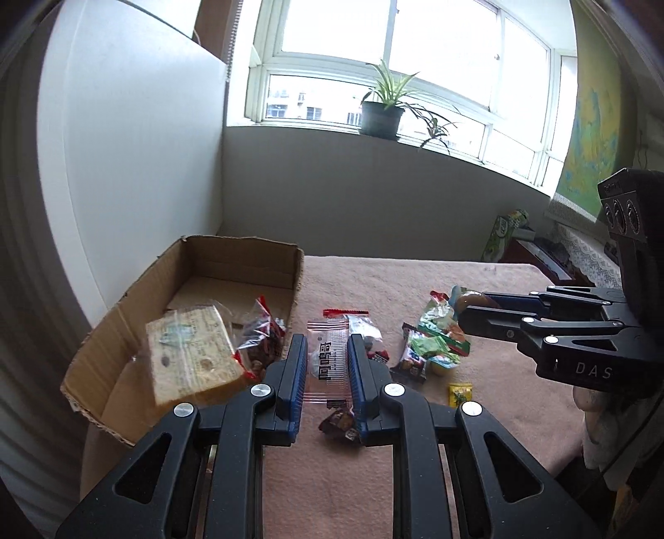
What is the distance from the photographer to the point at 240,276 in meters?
0.329

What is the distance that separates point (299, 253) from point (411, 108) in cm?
63.1

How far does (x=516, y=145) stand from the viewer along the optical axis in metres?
1.493

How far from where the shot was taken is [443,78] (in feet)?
3.963

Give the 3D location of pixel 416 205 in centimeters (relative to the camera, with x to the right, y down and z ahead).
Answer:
(32.5, -25.6, 86.8)

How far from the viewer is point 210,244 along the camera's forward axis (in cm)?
31.0

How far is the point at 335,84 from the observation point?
1.210 metres

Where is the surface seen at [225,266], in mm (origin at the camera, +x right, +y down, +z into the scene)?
(-136, -12, 325)

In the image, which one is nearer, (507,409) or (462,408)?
(462,408)

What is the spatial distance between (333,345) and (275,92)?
5.130 ft

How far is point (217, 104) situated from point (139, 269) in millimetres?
518

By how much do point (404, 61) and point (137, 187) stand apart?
66.21 inches

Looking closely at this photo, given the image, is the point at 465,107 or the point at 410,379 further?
the point at 465,107

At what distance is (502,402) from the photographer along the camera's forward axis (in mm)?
210

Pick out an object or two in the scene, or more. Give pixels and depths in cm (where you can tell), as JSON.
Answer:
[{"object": "small pink-and-clear sealed candy sachet", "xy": [328, 362]}, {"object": "open brown cardboard box", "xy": [199, 265], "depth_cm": 32.4}, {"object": "red-edged clear bag", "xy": [262, 336]}]

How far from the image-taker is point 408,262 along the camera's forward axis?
444mm

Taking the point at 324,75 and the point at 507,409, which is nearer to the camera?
the point at 507,409

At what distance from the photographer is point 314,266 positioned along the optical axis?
39.0 cm
